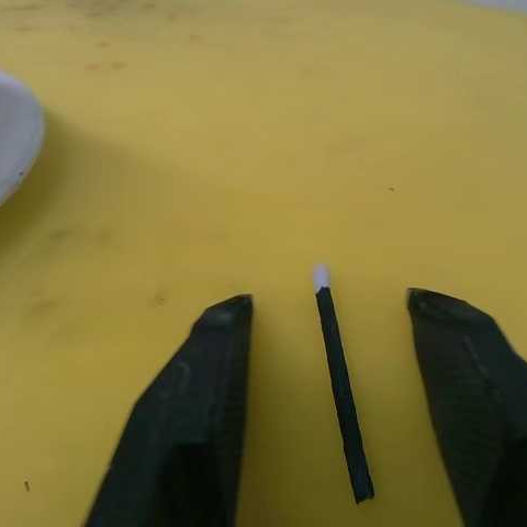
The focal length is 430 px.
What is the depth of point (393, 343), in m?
0.10
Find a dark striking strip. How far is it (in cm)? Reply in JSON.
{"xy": [357, 466], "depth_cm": 8.3}
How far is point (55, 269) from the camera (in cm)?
11.5
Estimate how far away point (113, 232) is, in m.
0.12
